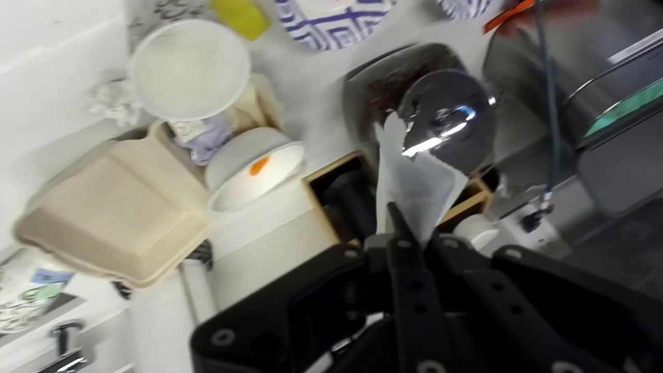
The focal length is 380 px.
**Question:** Find out if the spot at column 637, row 307 is farther than 200mm from the camera
Reply YES or NO.
**Answer:** NO

**Question:** Find out if the spot at column 617, row 126 is farther than 400mm from the camera
Reply YES or NO.
**Answer:** YES

**Question:** Find out if the white napkin at column 417, row 181 is farther than 100mm from the camera
Reply YES or NO.
**Answer:** YES

**Question:** Find out if the spot at column 606, row 135 is farther than 1300mm from the camera
Reply YES or NO.
**Answer:** NO

**Question:** Find out if the spot at column 183, row 134 is farther than 590mm from the camera
Reply YES or NO.
**Answer:** NO

**Question:** Find out if the spot at column 74, row 157 is farther than 890mm from the camera
Reply YES or NO.
**Answer:** NO

